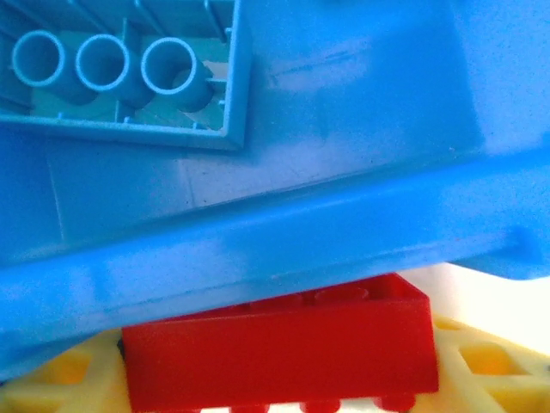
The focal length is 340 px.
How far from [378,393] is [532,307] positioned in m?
0.060

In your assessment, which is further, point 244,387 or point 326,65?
point 326,65

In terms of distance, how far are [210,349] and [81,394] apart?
0.075 ft

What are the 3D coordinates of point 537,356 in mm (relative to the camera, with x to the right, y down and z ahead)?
(51, 30, 66)

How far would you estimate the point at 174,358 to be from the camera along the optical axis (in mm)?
68

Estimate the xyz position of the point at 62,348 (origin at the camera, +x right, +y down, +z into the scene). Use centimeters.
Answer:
(-4.2, 2.8, 6.5)

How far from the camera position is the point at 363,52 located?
9.8cm

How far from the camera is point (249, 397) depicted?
6.7 cm

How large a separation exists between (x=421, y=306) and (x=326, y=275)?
0.093 feet

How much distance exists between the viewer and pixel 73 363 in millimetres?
68

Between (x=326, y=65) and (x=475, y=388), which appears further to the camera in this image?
(x=326, y=65)

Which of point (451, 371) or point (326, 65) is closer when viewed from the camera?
point (451, 371)

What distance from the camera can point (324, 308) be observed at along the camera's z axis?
0.067m

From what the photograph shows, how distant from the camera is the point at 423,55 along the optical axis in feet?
0.316

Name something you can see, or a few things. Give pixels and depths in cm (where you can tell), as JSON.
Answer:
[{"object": "bright blue rectangular plastic tray", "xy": [344, 249]}, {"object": "small red plastic brick", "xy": [279, 348], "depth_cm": 6.8}]

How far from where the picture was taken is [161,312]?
5.2 centimetres

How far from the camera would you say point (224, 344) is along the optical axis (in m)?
0.068

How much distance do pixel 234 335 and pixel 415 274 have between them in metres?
0.057
